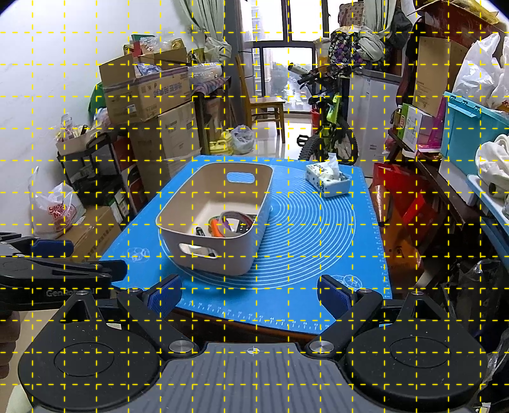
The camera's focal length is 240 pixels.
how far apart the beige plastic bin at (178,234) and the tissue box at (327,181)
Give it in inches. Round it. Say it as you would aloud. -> Eighteen inches
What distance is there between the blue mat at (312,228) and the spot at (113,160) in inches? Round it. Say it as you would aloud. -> Forty-six inches
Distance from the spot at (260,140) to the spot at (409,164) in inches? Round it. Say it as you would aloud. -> Sixty-three inches
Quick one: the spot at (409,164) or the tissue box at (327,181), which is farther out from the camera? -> The spot at (409,164)
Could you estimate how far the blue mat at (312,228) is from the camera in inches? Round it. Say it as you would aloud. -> Twenty-three inches
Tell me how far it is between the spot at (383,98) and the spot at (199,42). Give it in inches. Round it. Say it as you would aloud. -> Sixty-five inches
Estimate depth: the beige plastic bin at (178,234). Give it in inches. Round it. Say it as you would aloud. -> Sixteen inches
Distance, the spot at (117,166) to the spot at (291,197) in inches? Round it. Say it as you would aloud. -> Forty-two inches
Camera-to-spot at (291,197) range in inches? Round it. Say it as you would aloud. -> Twenty-seven inches
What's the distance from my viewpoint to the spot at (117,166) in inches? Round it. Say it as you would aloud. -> Forty-seven inches
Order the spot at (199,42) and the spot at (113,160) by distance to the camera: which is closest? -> The spot at (113,160)
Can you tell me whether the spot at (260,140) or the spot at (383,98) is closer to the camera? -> The spot at (383,98)
